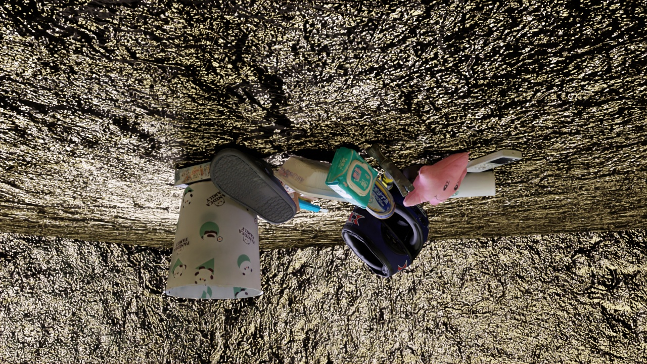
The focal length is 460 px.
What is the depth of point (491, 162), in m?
1.092
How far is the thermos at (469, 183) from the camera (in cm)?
125.2
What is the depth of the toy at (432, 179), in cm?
107.7
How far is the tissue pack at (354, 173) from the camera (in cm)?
101.8
